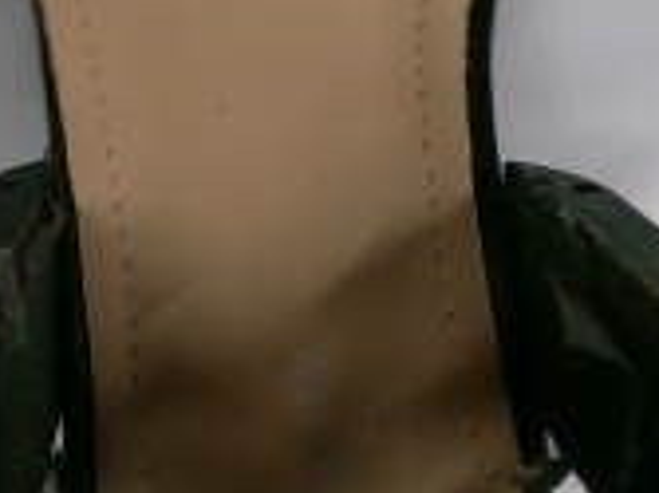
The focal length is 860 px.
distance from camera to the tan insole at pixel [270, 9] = 9 cm
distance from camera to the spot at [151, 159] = 8 cm
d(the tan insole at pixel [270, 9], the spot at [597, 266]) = 4 cm
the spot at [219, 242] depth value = 9 cm
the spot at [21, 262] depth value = 7 cm
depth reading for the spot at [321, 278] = 9 cm
